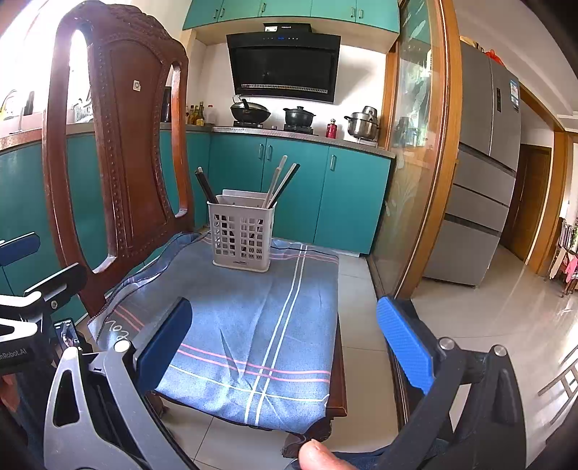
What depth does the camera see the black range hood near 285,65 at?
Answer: I'd say 1371 mm.
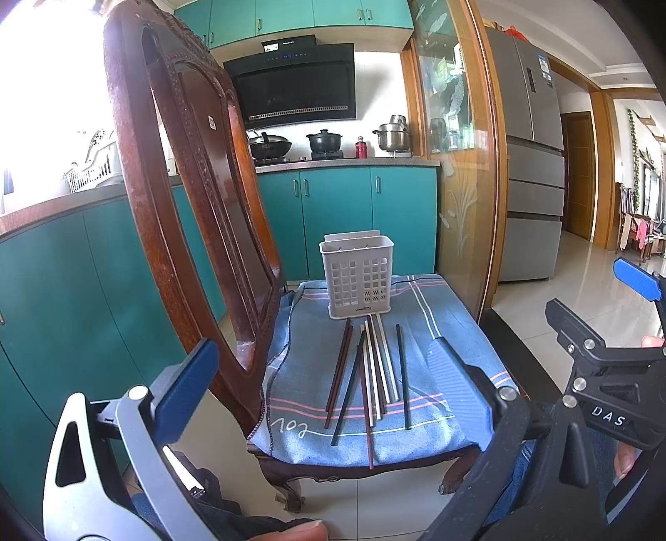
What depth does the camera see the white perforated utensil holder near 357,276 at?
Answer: I'd say 508 mm.
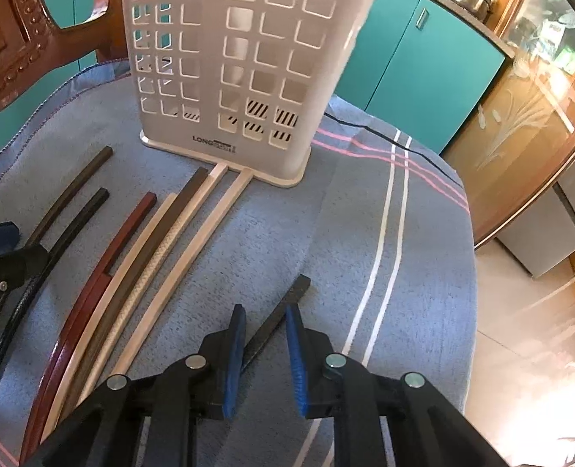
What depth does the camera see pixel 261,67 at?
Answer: I'd say 115 mm.
